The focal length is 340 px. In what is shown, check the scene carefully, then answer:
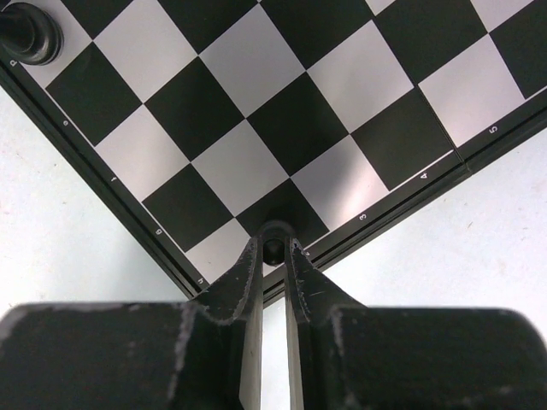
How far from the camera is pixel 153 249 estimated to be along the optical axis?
0.181 m

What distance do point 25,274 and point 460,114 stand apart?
270 mm

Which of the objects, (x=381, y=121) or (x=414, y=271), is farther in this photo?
(x=414, y=271)

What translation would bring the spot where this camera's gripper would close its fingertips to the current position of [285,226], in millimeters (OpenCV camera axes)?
(6, -7, 19)

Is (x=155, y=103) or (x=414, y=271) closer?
(x=155, y=103)

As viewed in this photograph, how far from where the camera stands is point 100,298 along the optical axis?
8.47 inches

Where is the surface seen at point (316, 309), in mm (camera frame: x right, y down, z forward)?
(9, 23, 73)

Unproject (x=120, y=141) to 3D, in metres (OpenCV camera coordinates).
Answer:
(-0.078, -0.033, 0.166)

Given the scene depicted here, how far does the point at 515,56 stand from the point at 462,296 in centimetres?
13.3

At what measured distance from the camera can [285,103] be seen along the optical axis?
0.514ft

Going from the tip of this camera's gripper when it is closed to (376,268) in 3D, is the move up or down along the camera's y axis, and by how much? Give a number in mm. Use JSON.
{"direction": "down", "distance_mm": 20}

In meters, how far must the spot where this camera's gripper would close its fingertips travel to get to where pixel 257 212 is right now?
0.028

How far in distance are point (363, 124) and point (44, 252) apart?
0.206 meters

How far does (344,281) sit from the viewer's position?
0.661 ft

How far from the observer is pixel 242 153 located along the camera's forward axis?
16.4 centimetres

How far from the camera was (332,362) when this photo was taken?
0.148ft

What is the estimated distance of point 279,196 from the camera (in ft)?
0.555

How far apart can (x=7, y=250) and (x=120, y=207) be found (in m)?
0.099

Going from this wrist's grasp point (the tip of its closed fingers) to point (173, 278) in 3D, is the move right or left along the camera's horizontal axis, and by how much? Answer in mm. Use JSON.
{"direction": "left", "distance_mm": 56}

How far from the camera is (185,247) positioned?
18.0cm

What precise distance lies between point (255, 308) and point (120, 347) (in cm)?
6.1

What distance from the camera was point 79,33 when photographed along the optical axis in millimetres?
153

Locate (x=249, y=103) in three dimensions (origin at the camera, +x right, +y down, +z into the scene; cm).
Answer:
(-1.3, -4.9, 15.8)
